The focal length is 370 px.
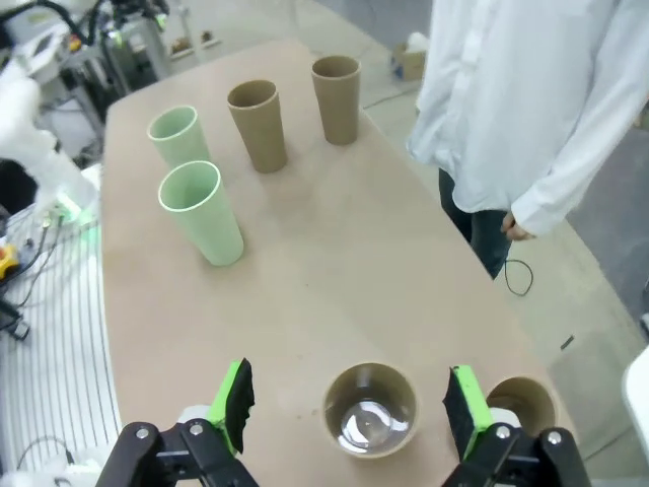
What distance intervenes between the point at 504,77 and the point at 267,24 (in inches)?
130.40

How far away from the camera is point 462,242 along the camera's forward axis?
0.554 metres

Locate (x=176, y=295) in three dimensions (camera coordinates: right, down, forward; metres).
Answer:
(-0.237, 0.062, 0.549)

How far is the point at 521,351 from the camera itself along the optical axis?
45.5 cm

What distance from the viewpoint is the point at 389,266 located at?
1.784ft

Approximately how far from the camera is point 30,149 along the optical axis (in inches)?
24.89

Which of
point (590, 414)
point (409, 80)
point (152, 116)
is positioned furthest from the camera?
point (409, 80)

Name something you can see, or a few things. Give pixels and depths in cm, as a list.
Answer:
- brown cup (370, 411): 43.4 cm

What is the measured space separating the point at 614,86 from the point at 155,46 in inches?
97.86

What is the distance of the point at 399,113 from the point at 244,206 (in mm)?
1803

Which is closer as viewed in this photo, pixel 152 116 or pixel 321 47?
pixel 152 116

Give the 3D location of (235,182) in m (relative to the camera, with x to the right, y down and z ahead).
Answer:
(-0.168, -0.142, 0.663)

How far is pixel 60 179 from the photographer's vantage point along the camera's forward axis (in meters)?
0.761

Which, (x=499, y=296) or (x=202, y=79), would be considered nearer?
(x=499, y=296)

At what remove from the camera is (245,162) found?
2.257 ft

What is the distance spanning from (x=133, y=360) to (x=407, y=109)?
2147 millimetres

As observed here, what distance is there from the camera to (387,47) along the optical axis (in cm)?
262.9

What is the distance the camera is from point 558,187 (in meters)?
0.540
